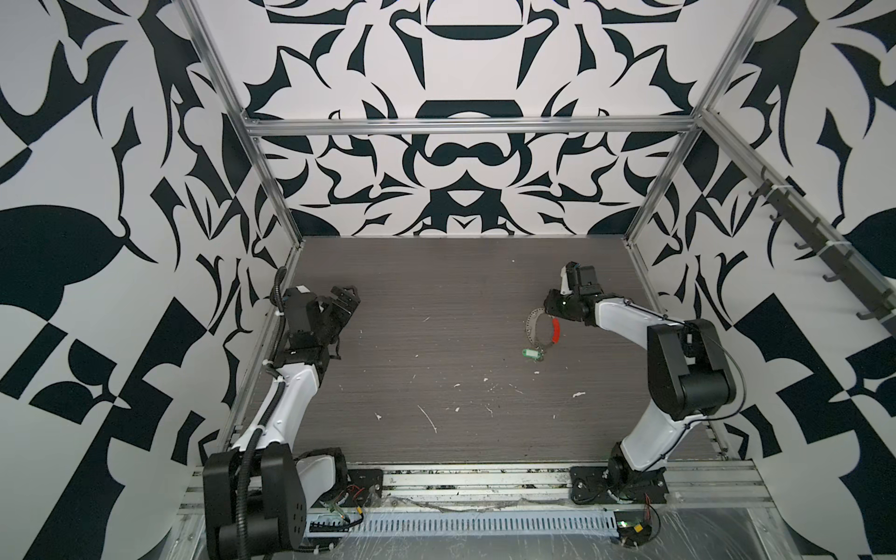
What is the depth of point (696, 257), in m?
0.961
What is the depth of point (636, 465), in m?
0.634
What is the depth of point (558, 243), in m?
1.248
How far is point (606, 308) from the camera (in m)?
0.682
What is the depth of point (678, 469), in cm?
78.7
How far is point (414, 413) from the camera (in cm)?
85.8
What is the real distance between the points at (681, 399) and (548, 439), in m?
0.410
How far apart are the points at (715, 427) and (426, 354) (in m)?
0.742
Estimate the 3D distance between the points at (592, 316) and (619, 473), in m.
0.295
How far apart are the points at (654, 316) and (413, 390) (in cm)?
57.8
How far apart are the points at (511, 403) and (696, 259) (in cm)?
63.2
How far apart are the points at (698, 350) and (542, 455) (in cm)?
42.6
